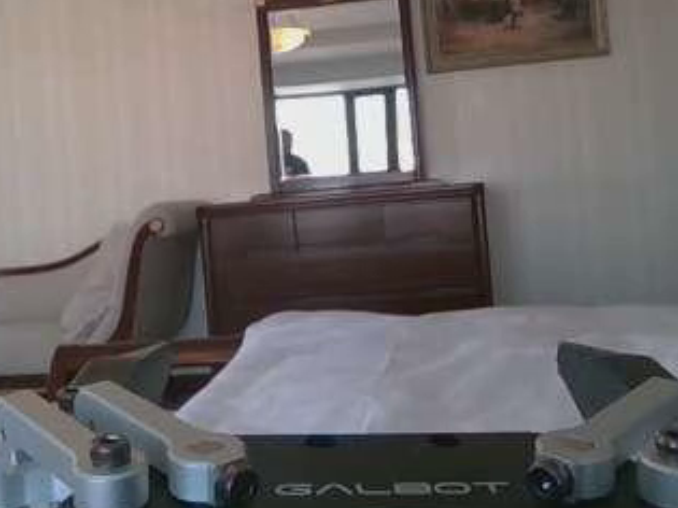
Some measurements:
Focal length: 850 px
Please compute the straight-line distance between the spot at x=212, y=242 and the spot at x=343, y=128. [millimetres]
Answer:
811 millimetres.
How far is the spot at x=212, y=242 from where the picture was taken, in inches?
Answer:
135.8 inches.
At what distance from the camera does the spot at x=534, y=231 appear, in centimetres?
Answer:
374.5 centimetres.
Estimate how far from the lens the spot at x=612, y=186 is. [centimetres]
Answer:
368.8 centimetres.
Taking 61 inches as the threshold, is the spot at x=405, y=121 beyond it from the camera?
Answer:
Yes.
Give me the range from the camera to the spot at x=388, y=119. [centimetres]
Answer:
375.0 centimetres.
